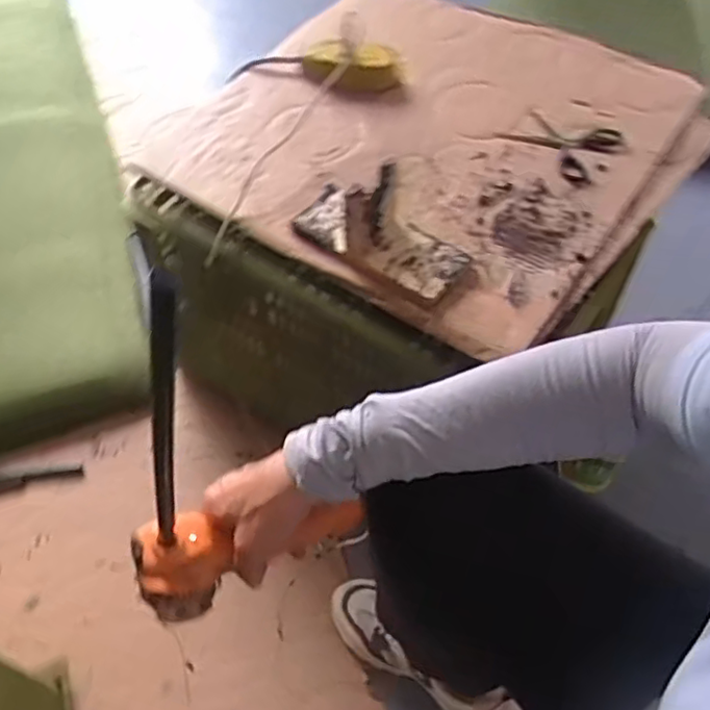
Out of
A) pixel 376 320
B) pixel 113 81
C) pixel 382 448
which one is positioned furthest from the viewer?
pixel 113 81

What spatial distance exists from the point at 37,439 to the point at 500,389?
2.756 ft

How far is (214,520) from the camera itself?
0.448m

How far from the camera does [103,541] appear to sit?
91.6 cm

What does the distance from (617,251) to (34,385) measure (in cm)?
86.5

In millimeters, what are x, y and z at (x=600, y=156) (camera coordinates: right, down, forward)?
(295, -236, 859)

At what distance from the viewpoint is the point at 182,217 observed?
2.748 ft

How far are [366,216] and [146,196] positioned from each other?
1.114ft

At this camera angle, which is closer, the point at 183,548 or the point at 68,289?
the point at 183,548

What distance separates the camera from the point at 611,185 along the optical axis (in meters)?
0.824

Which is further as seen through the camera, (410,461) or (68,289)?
(68,289)

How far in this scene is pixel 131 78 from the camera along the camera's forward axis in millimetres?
1448

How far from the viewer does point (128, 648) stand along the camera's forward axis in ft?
2.708

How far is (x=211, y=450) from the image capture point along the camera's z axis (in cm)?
99.3

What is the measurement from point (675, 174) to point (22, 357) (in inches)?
38.14

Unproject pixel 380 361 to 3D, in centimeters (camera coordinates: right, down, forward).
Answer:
(2.8, 0.9, 78.1)

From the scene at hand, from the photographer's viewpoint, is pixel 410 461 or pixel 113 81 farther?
pixel 113 81

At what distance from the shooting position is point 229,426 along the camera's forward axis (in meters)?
1.027

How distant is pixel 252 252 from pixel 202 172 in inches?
5.03

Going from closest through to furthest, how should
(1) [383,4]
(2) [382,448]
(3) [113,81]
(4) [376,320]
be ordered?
(2) [382,448] < (4) [376,320] < (1) [383,4] < (3) [113,81]

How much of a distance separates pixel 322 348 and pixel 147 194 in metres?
0.314

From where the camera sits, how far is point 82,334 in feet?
3.532

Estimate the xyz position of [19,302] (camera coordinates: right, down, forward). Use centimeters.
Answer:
(-54.8, -8.4, 109.7)
